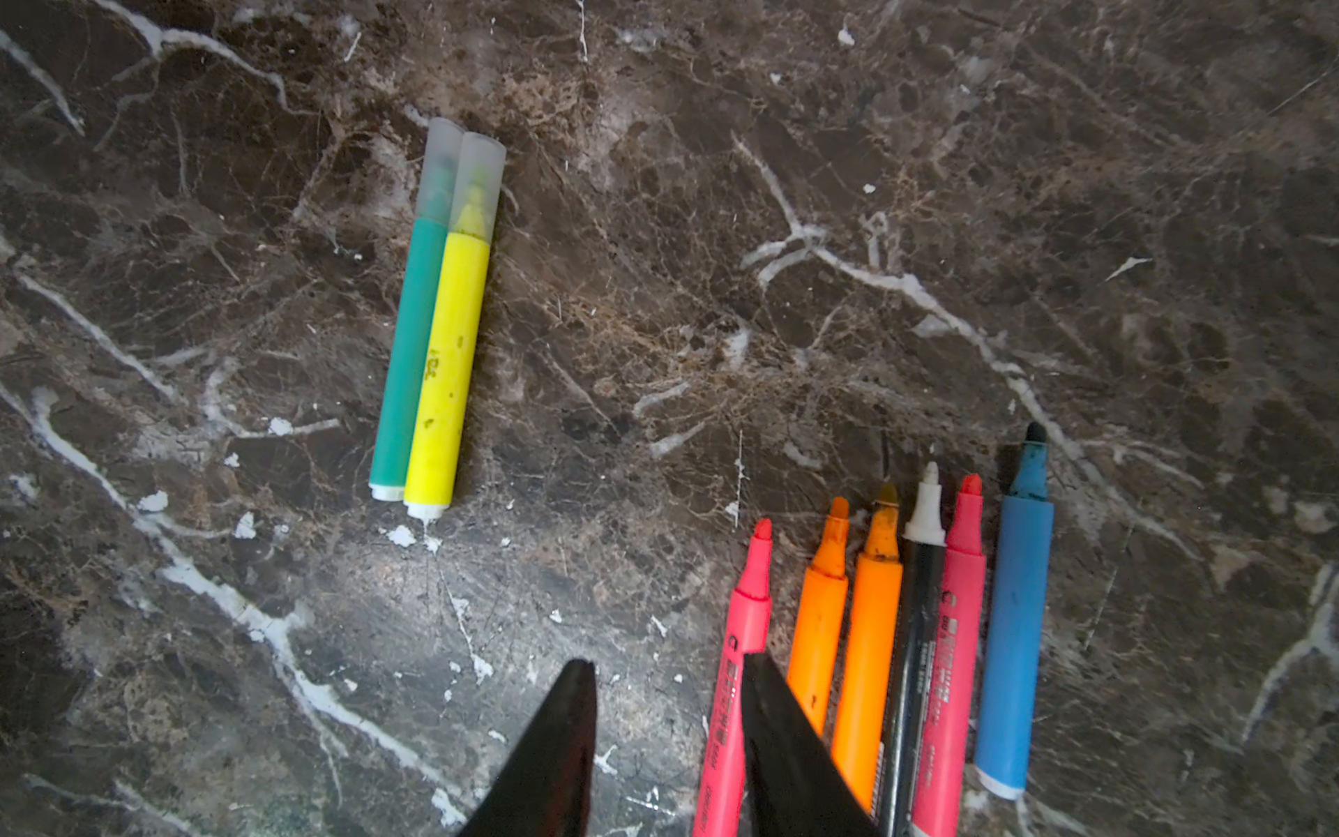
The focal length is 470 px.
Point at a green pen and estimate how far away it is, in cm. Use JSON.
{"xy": [404, 347], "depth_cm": 17.3}
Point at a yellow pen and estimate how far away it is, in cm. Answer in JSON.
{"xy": [445, 361], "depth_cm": 17.1}
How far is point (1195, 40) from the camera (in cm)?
18.1
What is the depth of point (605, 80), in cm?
18.6
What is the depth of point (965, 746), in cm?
16.4
